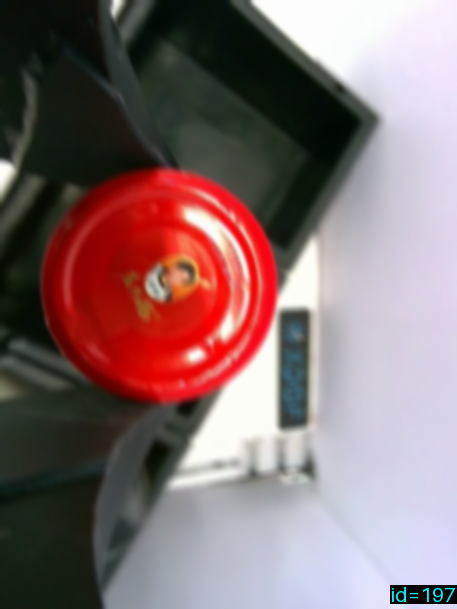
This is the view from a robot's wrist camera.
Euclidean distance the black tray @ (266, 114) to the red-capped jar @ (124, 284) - 0.249 m.
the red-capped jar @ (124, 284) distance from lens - 0.103 m.
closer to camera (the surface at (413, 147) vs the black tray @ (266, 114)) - The surface at (413, 147).
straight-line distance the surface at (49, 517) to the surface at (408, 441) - 0.242 m.
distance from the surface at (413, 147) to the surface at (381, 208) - 0.043 m.
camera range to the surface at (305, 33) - 0.305 m.
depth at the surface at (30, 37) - 0.062 m.
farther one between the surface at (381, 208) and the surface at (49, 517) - The surface at (381, 208).
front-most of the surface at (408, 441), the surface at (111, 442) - The surface at (111, 442).
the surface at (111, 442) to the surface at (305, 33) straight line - 0.352 m.
